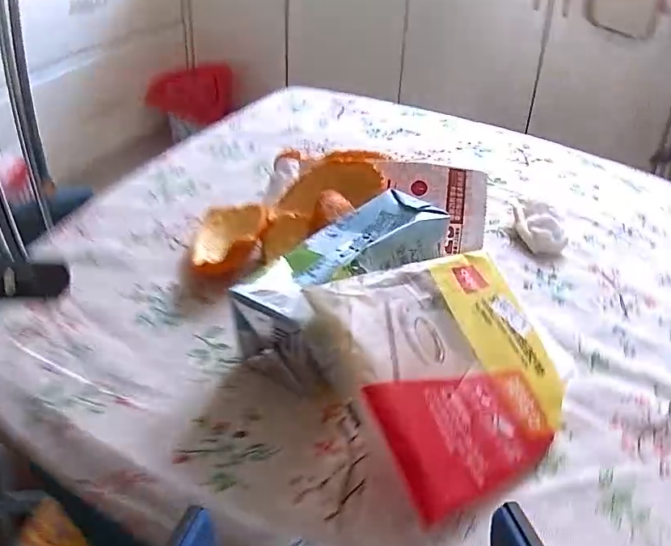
Prompt: Would you say the blue carton seen at x=338, y=261 is behind the tissue seen at x=540, y=225, depth-wise, from the camera's view? Reply YES or NO.
Response: NO

Prompt: Checking: how far is the yellow-and-red packet seen at x=459, y=407 from my camera right now? No need to be exact. Answer in a sentence.
Response: Looking through the camera, the yellow-and-red packet seen at x=459, y=407 is about 0.18 m away.

Prompt: Does the gap between the lens and the peels seen at x=257, y=225 exceed 0.13 m? Reply YES or NO.
Response: YES

Prompt: So how far is the tissue seen at x=540, y=225 from the peels seen at x=257, y=225? No need to be exact. Answer in a sentence.
Response: The distance separating the tissue seen at x=540, y=225 and the peels seen at x=257, y=225 is roughly 0.19 m.

Prompt: does point x=630, y=143 exceed 2 m in distance from the camera
Reply YES or NO.
Response: NO

Prompt: Compute the depth difference, point x=546, y=23 minus point x=515, y=302. No need to be exact. Answer in a sentence.
Response: Seen from the camera, point x=546, y=23 lies further off than point x=515, y=302 by about 0.85 m.

